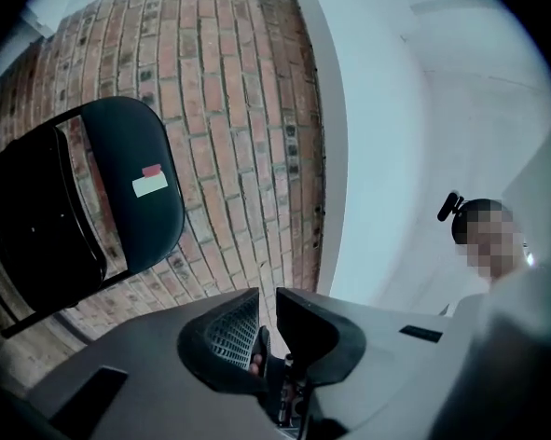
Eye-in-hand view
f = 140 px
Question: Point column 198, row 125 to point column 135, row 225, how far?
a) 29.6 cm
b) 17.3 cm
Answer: a

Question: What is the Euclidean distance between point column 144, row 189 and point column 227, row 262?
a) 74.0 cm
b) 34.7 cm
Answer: b

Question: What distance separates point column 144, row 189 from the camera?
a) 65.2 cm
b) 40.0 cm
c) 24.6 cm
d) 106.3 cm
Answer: c

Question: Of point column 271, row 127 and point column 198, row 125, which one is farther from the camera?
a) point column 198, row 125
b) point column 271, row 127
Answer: b

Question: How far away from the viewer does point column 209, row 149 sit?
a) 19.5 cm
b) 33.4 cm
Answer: b

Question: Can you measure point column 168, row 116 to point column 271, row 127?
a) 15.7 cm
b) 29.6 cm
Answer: b

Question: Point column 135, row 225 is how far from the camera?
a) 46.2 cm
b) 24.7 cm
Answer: b

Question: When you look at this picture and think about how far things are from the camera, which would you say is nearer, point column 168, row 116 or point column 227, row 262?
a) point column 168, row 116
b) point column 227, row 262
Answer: a

